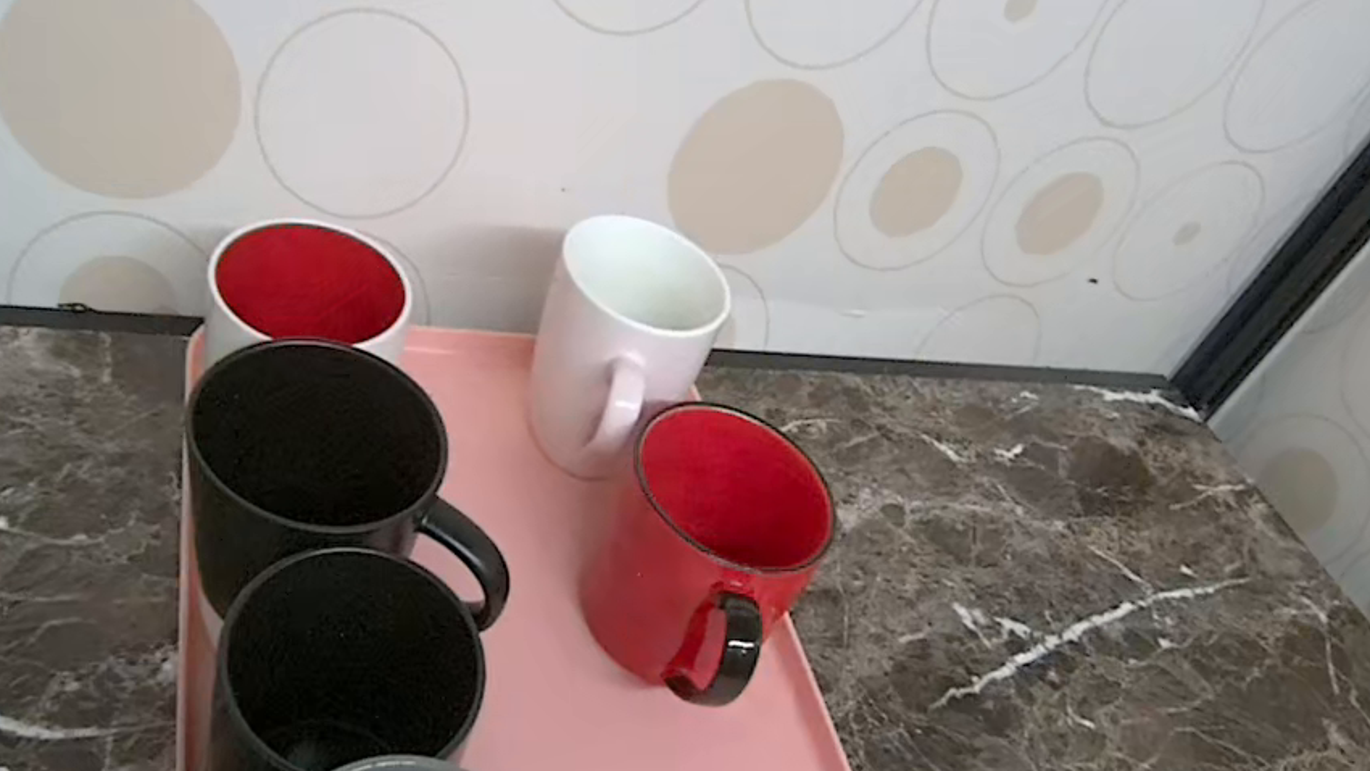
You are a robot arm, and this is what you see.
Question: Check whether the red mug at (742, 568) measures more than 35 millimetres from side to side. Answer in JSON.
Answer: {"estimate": true}

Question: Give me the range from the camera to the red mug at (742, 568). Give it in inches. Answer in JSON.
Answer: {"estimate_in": 16.0}

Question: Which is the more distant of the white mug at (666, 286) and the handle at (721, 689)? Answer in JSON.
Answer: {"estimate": "white mug"}

